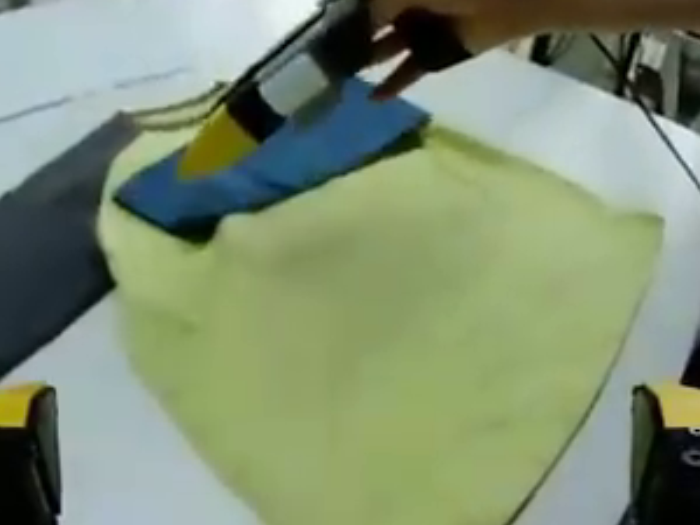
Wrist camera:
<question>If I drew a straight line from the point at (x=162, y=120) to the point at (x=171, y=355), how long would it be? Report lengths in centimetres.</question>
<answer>Roughly 26.7 cm</answer>
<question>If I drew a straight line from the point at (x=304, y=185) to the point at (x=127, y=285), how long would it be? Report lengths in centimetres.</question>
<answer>Roughly 15.1 cm</answer>
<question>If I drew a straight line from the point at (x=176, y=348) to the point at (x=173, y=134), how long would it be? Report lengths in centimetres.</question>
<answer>Roughly 23.0 cm</answer>
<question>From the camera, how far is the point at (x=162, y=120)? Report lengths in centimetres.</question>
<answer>Roughly 41.2 cm</answer>
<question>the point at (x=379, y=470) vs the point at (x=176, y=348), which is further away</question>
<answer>The point at (x=176, y=348)</answer>
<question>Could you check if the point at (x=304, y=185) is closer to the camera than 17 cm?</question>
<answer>No</answer>
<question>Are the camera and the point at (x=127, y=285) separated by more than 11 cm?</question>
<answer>Yes</answer>
